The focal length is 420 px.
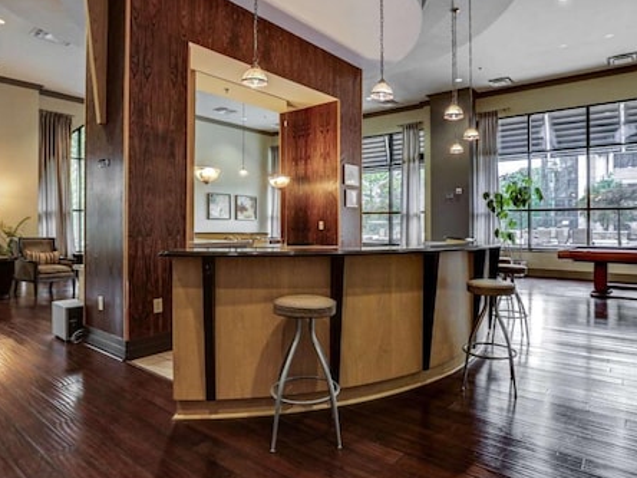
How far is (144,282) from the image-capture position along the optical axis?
13.0ft

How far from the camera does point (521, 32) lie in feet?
21.2

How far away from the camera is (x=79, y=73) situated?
8.50 metres

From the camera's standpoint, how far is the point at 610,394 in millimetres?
2875

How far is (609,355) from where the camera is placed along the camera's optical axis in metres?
3.70

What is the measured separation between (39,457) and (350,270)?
1.93 m

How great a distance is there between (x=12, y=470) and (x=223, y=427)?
994 millimetres

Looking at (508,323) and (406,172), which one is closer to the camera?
(508,323)

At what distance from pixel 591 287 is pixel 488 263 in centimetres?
505

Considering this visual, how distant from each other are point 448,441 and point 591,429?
877mm

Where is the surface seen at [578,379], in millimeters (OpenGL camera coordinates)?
(2011, -1080, -3147)

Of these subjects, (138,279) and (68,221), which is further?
(68,221)

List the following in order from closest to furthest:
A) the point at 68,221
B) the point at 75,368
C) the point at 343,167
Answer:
the point at 75,368 < the point at 343,167 < the point at 68,221

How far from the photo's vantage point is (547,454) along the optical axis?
214 cm

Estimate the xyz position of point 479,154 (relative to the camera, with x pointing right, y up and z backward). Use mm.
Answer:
(3792, 1991, -9491)

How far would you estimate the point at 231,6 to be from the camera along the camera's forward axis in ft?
15.2

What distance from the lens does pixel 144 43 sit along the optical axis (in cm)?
390

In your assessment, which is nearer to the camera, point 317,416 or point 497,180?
point 317,416

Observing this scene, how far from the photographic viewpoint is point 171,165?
4136 mm

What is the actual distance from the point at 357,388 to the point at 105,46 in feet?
12.7

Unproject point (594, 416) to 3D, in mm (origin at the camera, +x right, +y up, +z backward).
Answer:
(1714, -1099, -2532)

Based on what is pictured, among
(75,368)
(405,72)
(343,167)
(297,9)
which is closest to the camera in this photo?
(75,368)

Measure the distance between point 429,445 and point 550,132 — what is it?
8831mm
